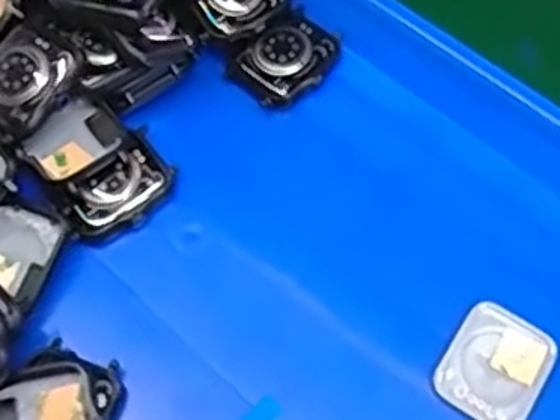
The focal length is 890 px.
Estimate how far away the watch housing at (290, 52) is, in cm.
38.3
